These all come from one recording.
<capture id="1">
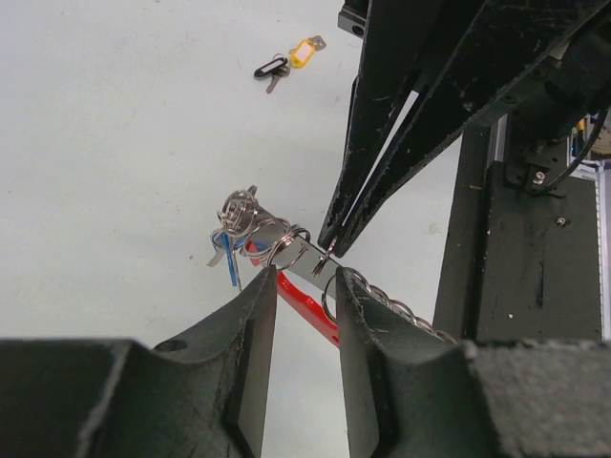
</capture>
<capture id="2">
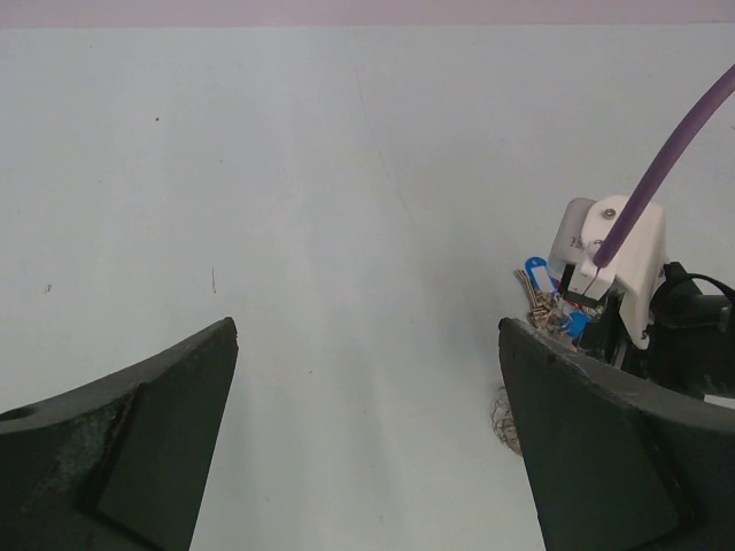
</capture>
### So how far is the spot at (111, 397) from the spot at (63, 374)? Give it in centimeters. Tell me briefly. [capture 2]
Best guess: 32 centimetres.

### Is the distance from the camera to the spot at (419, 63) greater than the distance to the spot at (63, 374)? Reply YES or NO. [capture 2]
YES

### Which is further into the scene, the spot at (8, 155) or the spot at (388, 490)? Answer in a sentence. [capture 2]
That's the spot at (8, 155).

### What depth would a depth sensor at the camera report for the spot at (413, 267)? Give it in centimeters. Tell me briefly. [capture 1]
Somewhere near 38 centimetres.

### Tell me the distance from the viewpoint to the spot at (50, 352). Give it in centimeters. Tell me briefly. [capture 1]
Roughly 3 centimetres.

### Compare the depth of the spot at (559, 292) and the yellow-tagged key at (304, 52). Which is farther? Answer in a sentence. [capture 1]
The yellow-tagged key at (304, 52) lies farther out.

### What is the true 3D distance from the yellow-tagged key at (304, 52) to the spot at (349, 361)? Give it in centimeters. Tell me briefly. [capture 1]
Roughly 47 centimetres in a straight line.

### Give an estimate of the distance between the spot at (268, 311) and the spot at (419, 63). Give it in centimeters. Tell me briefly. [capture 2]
About 40 centimetres, straight-line.

